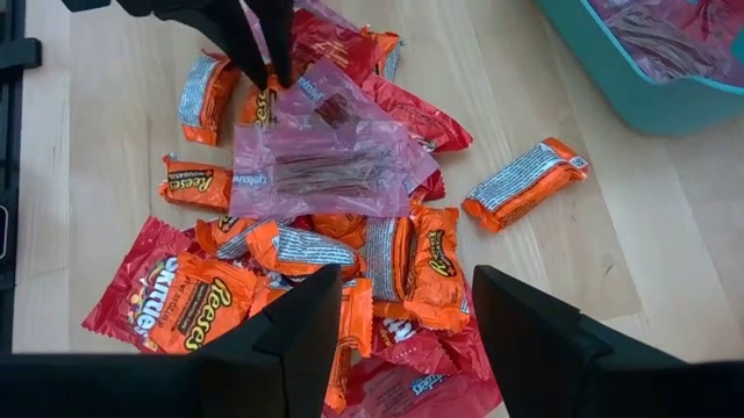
Prompt: Which side edge of the image, left or right, would the orange candy @ <551, 167> reach if pushed sideways along the longest route out?
Response: Left.

Prompt: To blur out the orange candy @ <551, 167> for privacy, which half of the image can stay sharp, left or right?
Response: Left.

Prompt: Which way should the teal bowl @ <670, 109> slide to get farther from the centre of the photo, right or left?
Response: Right.

